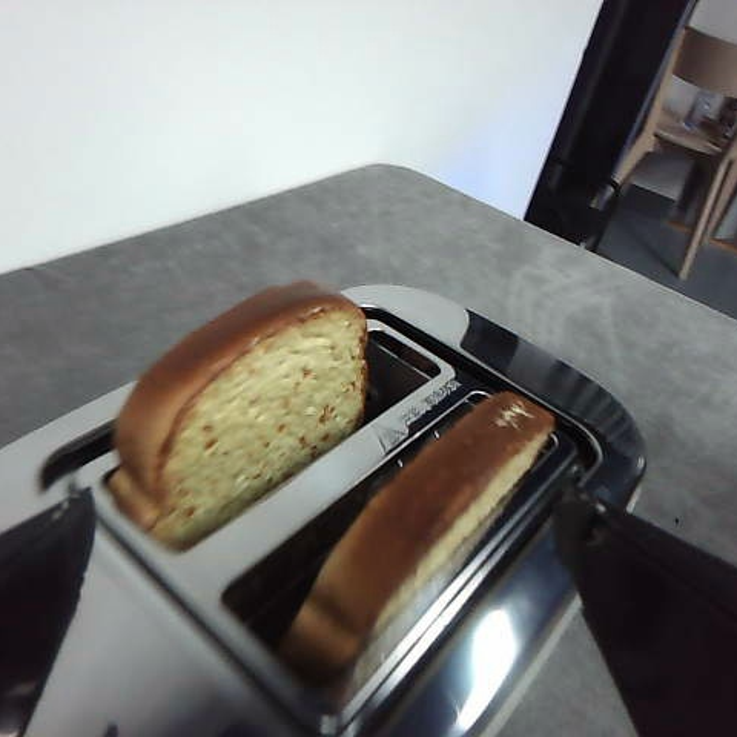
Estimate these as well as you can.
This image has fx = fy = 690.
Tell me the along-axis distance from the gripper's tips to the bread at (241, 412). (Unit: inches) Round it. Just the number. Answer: 3
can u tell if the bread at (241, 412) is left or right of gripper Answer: left
